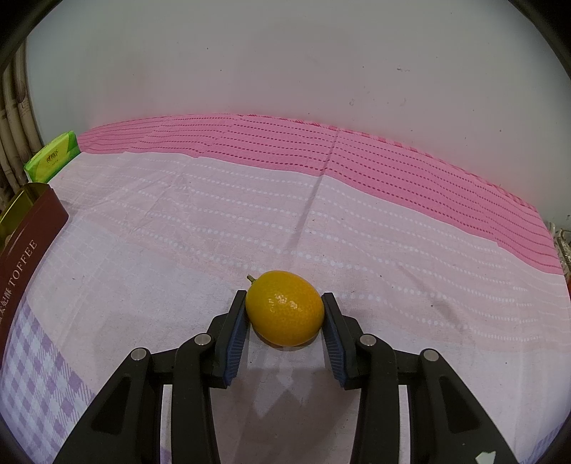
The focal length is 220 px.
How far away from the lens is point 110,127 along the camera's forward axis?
350 mm

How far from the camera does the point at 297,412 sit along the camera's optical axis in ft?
0.279

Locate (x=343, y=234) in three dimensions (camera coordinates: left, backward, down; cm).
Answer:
(-4.4, -15.8, -0.6)

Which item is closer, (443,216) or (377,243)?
(377,243)

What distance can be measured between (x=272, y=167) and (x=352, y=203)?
3.49 inches

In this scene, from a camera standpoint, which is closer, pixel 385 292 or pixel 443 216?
pixel 385 292

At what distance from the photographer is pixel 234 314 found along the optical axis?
9.5 cm

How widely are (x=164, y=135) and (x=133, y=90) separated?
8.35 inches

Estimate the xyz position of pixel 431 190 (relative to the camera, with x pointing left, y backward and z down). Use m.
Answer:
(-0.172, -0.210, -0.060)

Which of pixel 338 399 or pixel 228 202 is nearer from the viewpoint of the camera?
pixel 338 399

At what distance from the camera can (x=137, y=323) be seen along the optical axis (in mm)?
109

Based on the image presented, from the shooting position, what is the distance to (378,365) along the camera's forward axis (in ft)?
0.203

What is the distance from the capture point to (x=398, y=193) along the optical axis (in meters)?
0.200

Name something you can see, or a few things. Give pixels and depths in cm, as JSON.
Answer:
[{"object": "cloth", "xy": [214, 221], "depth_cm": 16.4}, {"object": "yellow citrus", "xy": [284, 308], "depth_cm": 9.4}]

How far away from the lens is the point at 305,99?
27.7 centimetres

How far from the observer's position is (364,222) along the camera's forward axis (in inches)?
6.67

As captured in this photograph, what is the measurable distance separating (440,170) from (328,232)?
0.742ft

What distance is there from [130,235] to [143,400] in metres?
0.149
